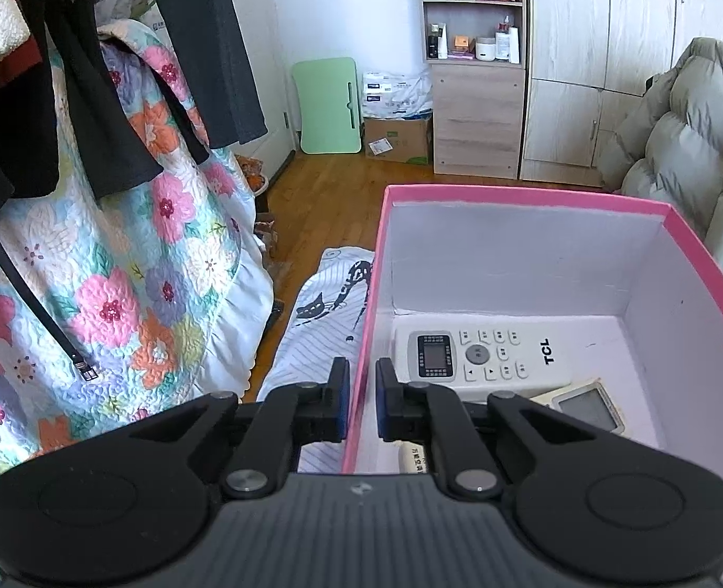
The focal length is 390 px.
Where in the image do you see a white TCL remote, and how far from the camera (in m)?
[501,356], 0.242 m

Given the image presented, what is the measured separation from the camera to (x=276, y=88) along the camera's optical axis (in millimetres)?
1957

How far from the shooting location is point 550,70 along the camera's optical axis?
1.421m

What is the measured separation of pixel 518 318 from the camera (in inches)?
11.22

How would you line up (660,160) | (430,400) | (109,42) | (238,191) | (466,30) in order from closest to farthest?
(430,400) → (109,42) → (660,160) → (238,191) → (466,30)

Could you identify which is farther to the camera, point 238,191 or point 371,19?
point 371,19

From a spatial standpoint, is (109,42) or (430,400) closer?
(430,400)

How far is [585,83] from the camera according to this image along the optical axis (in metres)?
1.407

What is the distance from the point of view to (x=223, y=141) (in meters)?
0.794

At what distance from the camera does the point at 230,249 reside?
0.992 metres

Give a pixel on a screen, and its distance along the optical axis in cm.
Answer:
[582,406], 20.9 cm

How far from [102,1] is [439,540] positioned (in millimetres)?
983

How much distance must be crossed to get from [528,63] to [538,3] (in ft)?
1.002

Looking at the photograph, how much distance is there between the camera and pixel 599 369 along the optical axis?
0.802ft

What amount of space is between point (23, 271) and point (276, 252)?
3.802 feet

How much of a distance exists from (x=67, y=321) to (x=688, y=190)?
4.334 ft

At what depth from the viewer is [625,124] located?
0.982 meters

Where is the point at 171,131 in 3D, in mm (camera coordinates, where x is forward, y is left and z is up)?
(795, 450, 381)

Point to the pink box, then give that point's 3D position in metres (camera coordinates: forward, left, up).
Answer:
(511, 196), at (0.222, -0.092, 0.059)

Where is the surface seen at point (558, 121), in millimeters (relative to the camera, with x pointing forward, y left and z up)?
(1582, -950, 818)
